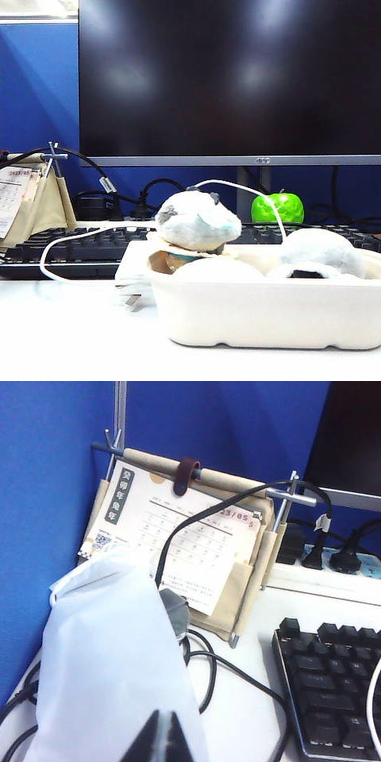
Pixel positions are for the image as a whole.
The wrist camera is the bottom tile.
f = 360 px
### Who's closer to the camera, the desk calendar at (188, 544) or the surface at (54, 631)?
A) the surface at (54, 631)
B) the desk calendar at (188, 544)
A)

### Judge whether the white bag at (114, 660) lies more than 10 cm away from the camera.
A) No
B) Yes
B)

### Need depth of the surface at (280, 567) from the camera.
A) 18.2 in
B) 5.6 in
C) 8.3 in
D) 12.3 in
A)

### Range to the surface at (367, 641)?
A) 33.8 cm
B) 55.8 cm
A)

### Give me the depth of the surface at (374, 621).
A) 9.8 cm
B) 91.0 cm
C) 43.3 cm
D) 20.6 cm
C)

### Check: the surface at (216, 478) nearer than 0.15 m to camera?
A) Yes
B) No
B)

